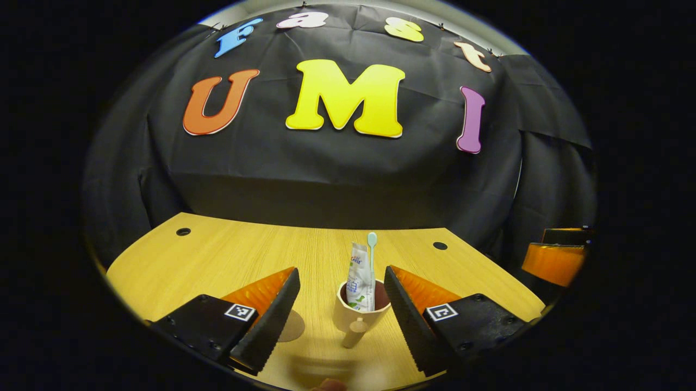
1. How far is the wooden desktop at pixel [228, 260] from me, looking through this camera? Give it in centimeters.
The depth is 32 cm.
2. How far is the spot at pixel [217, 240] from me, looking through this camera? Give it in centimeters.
The depth is 39 cm.
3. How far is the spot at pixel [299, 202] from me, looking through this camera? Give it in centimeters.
The depth is 53 cm.
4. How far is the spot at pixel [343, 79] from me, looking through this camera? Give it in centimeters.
The depth is 41 cm.
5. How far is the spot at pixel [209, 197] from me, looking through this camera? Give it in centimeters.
The depth is 47 cm.
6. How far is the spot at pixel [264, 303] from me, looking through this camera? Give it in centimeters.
The depth is 8 cm.
